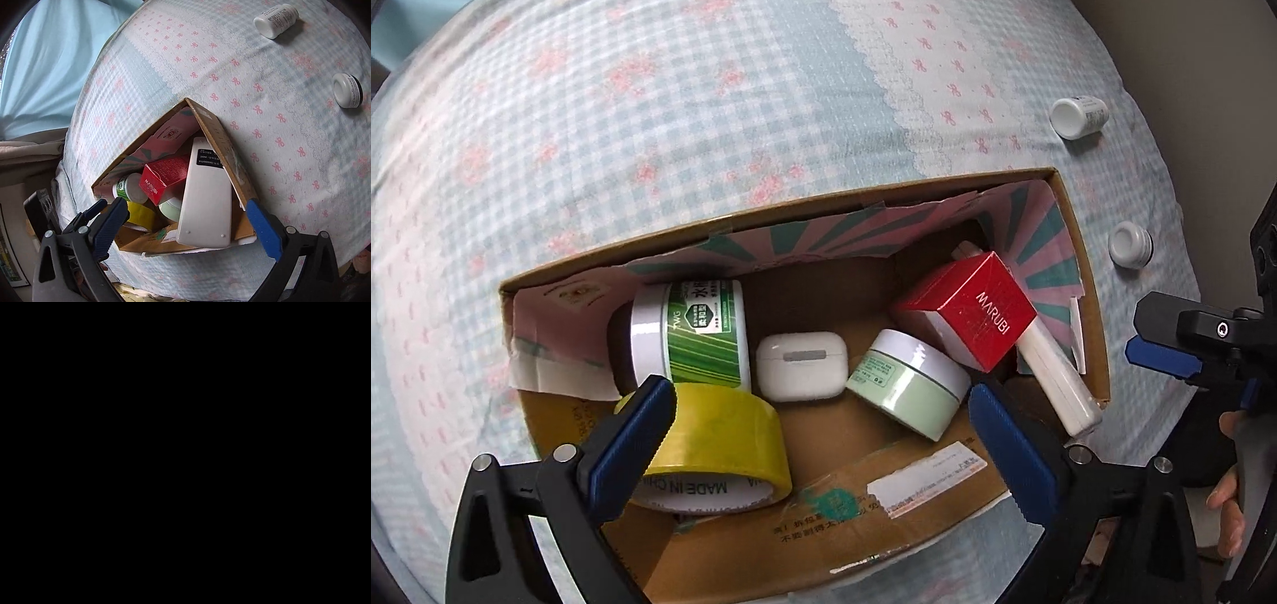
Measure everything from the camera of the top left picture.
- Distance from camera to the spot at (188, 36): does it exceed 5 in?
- Yes.
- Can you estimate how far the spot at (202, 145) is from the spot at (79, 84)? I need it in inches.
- 39.2 in.
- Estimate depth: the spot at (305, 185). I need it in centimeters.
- 16.0 cm.
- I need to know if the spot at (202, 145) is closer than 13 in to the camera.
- Yes.
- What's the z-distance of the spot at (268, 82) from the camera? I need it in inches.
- 6.9 in.
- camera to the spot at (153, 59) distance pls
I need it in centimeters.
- 27.7 cm.
